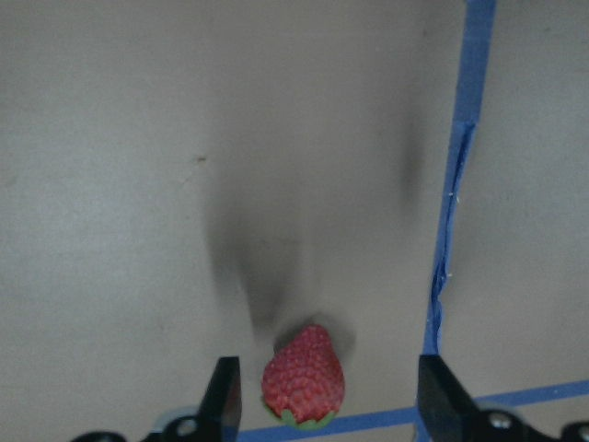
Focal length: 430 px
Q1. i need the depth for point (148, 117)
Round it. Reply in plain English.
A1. Seen from the camera, point (148, 117) lies at a depth of 5 in.

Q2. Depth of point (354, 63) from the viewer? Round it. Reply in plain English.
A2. The depth of point (354, 63) is 5 in.

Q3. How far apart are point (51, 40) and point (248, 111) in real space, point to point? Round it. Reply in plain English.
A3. A string stretched from point (51, 40) to point (248, 111) would measure 2 in.

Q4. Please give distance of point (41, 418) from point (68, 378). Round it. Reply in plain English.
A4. distance from point (41, 418) to point (68, 378) is roughly 1 in

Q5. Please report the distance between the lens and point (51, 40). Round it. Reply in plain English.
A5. Seen from the camera, point (51, 40) lies at a depth of 5 in.

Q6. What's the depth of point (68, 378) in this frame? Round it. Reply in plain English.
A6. The z-distance from the camera to point (68, 378) is 7 in.

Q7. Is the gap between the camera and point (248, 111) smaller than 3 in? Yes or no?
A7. No.

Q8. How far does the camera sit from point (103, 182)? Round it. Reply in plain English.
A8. From where the picture was taken, point (103, 182) is about 6 in away.

